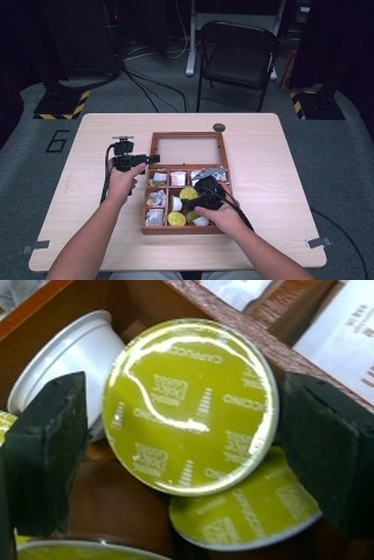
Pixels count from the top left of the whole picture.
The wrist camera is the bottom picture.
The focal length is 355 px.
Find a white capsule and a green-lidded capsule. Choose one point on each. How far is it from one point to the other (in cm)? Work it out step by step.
White capsule: at (70, 360), depth ≈ 11.6 cm
Green-lidded capsule: at (191, 406), depth ≈ 10.6 cm
Difference across the image ≈ 4.1 cm
Depth difference = 11.6 − 10.6 = 1.0 cm
Straight-line distance = √(difference across the image² + depth difference²) = √(4.1² + 1.0²) = 4.2 cm
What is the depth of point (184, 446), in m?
0.104
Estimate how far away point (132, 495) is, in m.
0.105
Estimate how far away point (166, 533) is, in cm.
10.0
